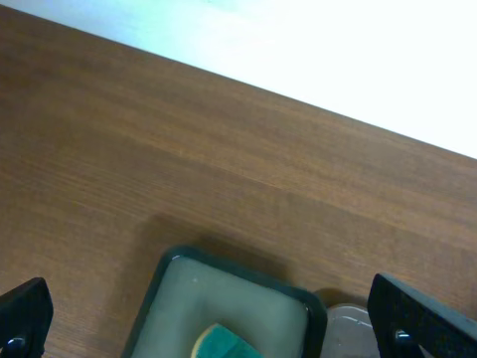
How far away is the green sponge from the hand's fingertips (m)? 0.269 metres
